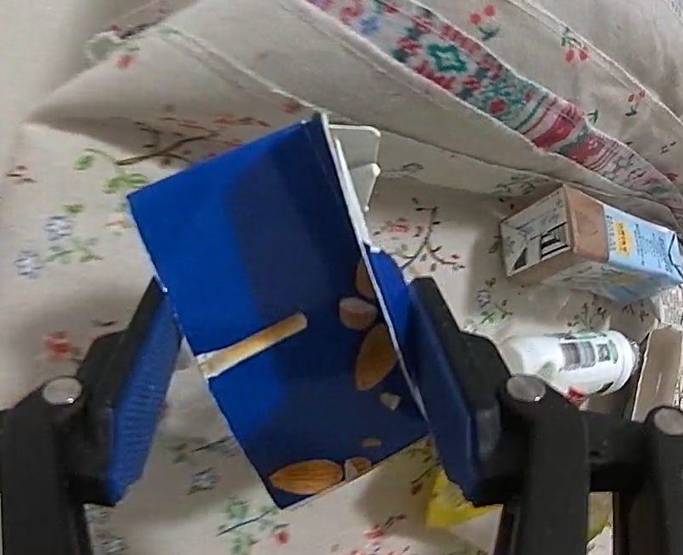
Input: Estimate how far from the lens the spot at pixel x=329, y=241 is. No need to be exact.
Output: Estimated at 11 centimeters.
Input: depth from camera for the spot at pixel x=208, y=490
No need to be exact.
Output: It's 21 centimeters away.
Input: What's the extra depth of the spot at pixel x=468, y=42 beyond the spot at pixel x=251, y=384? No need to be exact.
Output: I'd say 8 centimeters.
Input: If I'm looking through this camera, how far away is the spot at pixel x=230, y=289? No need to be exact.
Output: Roughly 11 centimeters from the viewpoint.
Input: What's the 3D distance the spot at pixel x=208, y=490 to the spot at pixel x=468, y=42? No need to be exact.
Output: They're about 22 centimeters apart.
